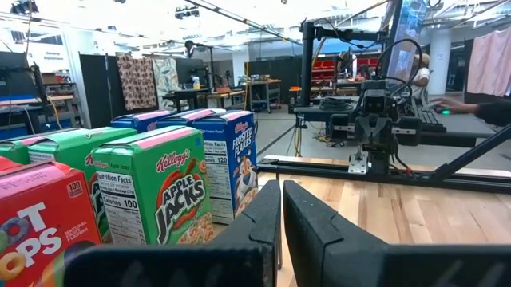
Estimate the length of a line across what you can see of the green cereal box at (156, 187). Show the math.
True span: about 8.3 cm
Opposite edges: (102, 193), (206, 182)
Apparent span = sqrt((206 - 102)^2 + (193 - 182)^2) = 105 px
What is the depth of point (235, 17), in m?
5.149
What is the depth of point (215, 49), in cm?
565.9
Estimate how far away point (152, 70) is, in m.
5.730
